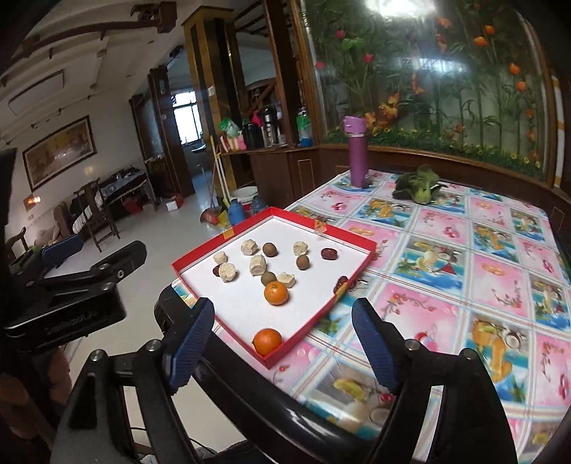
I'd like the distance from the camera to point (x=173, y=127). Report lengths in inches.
117.4
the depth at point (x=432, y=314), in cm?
23.2
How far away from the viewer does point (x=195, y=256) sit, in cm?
39.2
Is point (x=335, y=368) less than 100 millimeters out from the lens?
no
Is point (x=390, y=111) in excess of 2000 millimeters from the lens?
no
